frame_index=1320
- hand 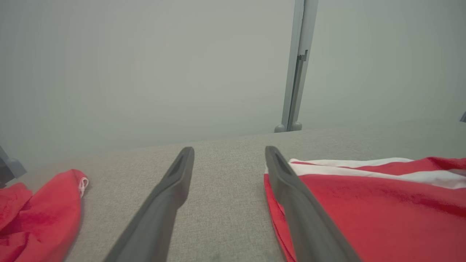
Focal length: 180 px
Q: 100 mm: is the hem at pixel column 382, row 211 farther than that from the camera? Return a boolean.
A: True
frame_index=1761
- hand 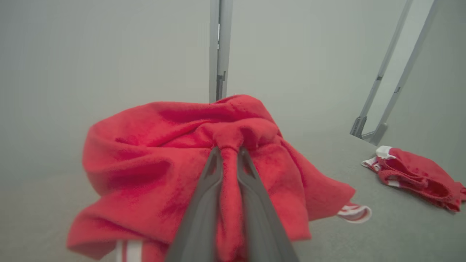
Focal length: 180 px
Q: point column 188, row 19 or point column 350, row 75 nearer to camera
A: point column 188, row 19
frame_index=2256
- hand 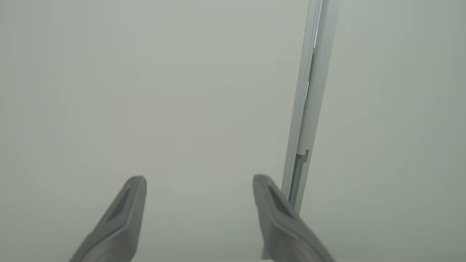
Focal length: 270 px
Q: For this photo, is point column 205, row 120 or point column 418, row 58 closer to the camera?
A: point column 205, row 120
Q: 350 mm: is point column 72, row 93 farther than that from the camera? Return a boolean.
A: True
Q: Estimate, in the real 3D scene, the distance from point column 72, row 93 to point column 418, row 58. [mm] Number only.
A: 859
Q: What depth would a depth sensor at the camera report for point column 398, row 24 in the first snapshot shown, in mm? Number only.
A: 581
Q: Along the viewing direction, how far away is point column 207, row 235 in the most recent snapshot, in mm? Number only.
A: 710
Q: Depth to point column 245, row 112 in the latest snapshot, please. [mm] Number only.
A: 678
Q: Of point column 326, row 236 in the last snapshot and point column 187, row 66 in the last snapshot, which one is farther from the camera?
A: point column 326, row 236 in the last snapshot
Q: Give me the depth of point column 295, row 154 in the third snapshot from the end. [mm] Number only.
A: 304
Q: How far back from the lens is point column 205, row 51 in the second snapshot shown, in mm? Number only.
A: 587
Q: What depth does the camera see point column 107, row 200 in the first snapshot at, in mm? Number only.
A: 230
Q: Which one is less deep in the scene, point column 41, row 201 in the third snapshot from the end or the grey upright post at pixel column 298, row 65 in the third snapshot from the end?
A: point column 41, row 201 in the third snapshot from the end
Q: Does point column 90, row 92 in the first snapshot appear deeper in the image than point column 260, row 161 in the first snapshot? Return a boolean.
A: True
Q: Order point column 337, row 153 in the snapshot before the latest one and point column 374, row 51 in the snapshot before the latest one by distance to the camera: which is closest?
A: point column 337, row 153 in the snapshot before the latest one
